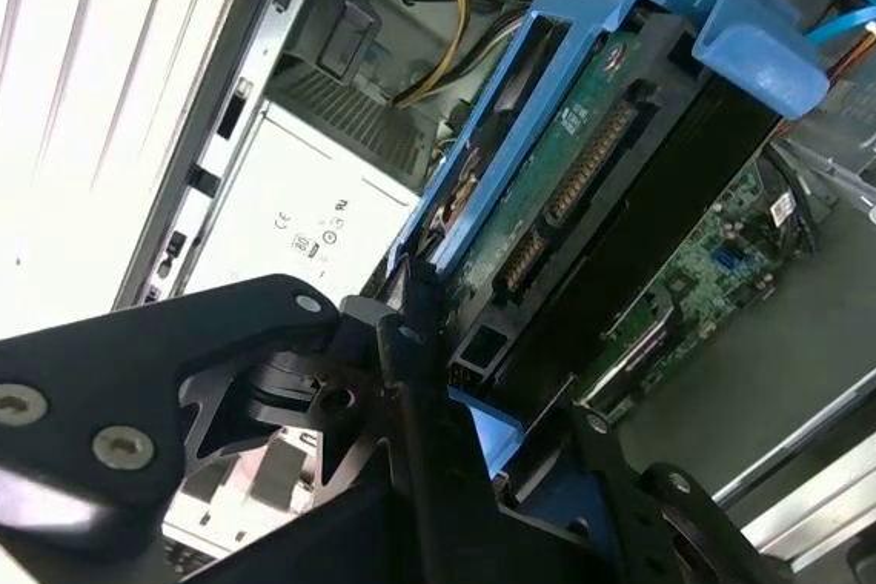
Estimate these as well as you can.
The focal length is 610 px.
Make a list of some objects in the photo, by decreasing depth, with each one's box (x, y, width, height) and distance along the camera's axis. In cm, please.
green circuit board: [578, 163, 203, 260]; 43.4 cm
green circuit board: [446, 32, 195, 292]; 11.2 cm

